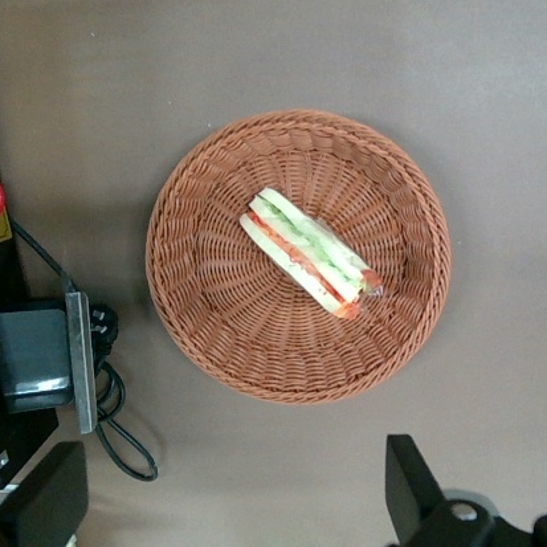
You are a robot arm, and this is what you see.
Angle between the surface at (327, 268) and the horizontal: 41°
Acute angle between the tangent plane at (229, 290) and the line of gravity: 89°
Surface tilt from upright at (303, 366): 35°
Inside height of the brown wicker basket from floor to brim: 4.4 centimeters
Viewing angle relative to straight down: 18°
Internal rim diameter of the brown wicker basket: 27.3 centimeters
